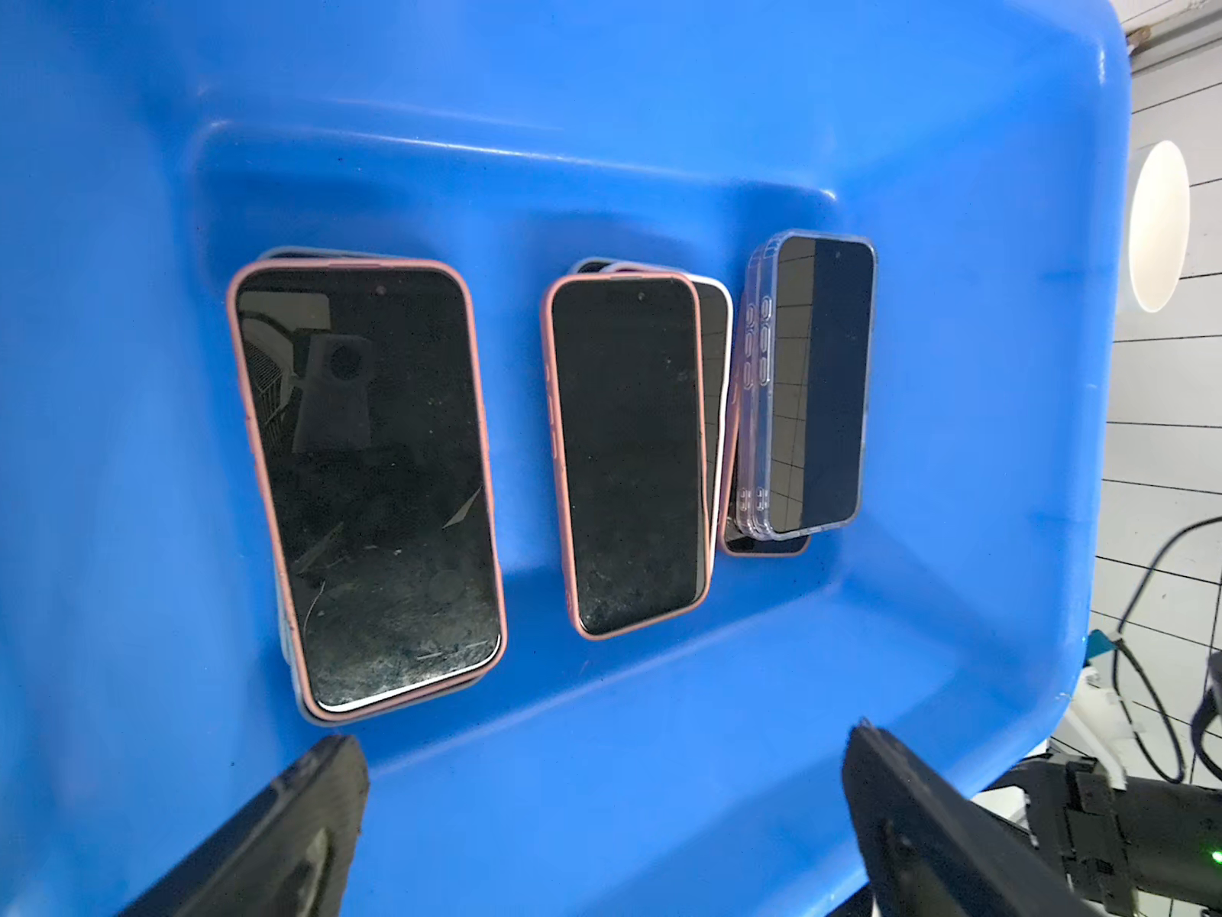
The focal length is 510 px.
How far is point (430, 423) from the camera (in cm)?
17.8
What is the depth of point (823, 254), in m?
0.27
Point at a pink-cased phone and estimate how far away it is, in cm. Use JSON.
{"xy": [357, 265], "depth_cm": 16.2}
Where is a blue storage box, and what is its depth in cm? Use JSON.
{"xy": [632, 147], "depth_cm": 23.7}
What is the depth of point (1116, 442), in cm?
54.5
